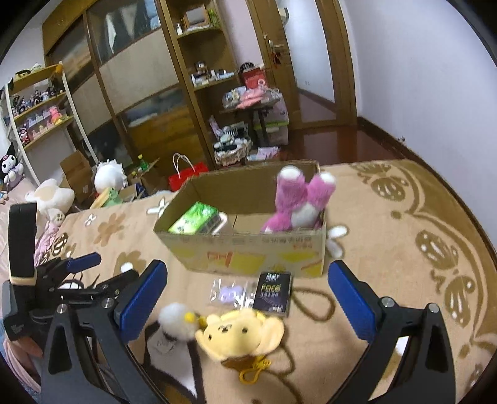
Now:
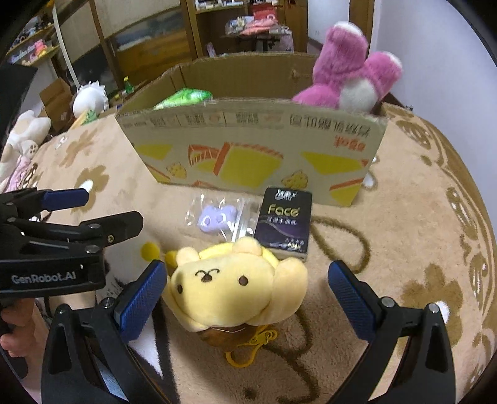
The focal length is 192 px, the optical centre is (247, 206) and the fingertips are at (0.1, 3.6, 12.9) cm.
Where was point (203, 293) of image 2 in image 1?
[223, 338]
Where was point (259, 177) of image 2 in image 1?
[254, 268]
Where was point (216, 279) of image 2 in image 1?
[230, 330]
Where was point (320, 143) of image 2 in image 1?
[284, 248]
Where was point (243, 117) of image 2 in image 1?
[236, 240]
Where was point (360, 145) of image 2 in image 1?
[309, 246]
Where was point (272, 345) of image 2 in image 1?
[268, 369]
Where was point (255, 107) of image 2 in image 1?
[242, 237]
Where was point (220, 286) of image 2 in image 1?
[232, 334]
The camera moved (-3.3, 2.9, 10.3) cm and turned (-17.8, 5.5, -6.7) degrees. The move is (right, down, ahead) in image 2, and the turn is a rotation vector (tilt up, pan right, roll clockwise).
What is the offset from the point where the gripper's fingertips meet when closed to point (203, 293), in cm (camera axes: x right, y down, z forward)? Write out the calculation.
In image 1: (223, 338)
Lens distortion: too large to triangulate
Depth by eye ~ 11.4 cm
Right of the camera ~ -2.9 cm
Down from the camera ~ 5.7 cm
Offset = (right, down, depth) - fingertips = (-2.9, 5.7, 11.4) - (0.1, 3.6, 12.9) = (-3.0, 2.1, -1.5) cm
Between the fingers? maybe
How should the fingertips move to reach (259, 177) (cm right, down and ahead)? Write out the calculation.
In image 1: (254, 268)
Lens distortion: too large to triangulate
Depth by eye ~ 17.7 cm
Right of the camera = (x - centre x) * depth / focal length = (259 - 247) * 17.7 / 192 = 1.1 cm
Down from the camera = (y - centre y) * depth / focal length = (177 - 206) * 17.7 / 192 = -2.7 cm
Offset = (right, down, depth) - fingertips = (1.1, -2.7, 17.7) - (0.1, 3.6, 12.9) = (1.0, -6.3, 4.8) cm
Between the fingers? no
